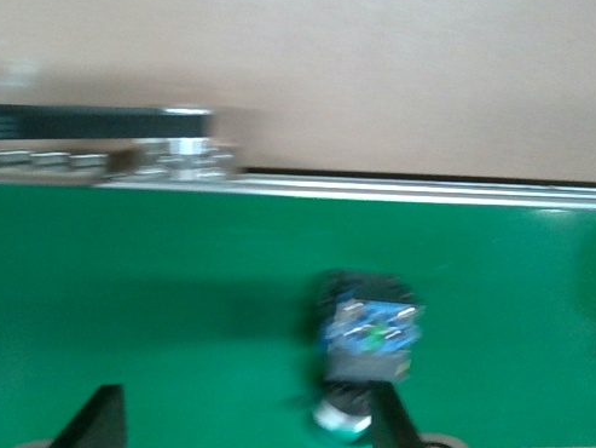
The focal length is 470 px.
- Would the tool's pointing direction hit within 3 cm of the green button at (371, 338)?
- Nope.
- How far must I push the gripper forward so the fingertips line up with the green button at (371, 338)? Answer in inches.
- Around 1.9 in to go.
